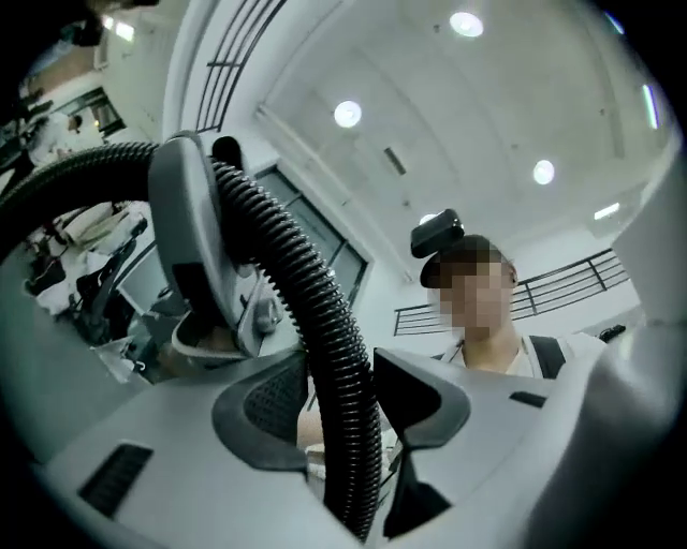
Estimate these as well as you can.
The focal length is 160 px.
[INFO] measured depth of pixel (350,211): 405.4 cm
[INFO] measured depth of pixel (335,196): 385.7 cm
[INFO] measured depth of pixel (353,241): 441.2 cm
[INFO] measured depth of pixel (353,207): 393.7 cm
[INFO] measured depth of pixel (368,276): 426.7 cm
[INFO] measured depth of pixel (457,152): 278.3 cm
